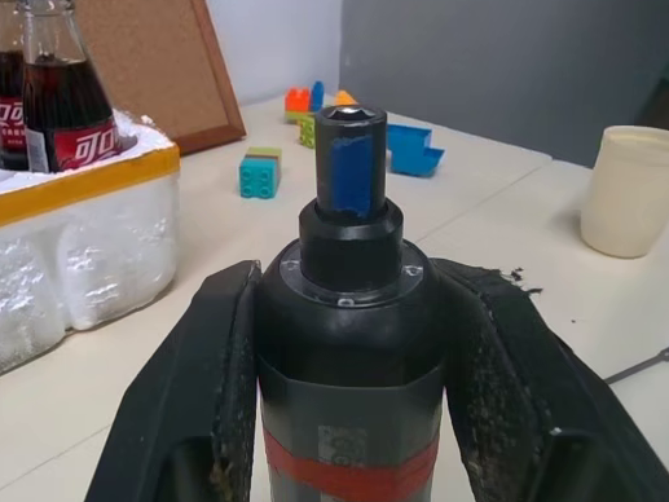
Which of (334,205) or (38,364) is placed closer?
(334,205)

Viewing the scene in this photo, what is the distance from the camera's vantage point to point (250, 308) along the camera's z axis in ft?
0.274

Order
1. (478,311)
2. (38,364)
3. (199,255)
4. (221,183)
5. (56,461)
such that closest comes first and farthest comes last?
(478,311)
(56,461)
(38,364)
(199,255)
(221,183)

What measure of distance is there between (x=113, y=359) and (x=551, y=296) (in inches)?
11.00

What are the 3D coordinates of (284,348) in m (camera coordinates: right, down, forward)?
(-0.008, 0.015, 0.081)

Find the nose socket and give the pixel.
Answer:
(351, 118)

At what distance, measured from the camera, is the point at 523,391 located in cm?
6.4

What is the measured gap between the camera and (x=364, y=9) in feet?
2.700

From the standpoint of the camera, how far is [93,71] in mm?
265

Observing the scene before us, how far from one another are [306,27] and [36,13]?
0.617 m

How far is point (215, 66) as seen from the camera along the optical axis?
57.3 cm

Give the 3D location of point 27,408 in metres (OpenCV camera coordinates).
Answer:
(-0.153, 0.079, 0.247)

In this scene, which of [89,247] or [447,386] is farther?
[89,247]

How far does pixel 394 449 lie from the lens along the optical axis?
0.278 feet

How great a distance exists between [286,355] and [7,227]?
0.212 meters

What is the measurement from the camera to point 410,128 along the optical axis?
1.699ft

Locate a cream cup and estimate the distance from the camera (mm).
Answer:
(638, 189), 369 mm

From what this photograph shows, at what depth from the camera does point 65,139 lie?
0.844 feet

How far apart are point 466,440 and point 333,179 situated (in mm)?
46
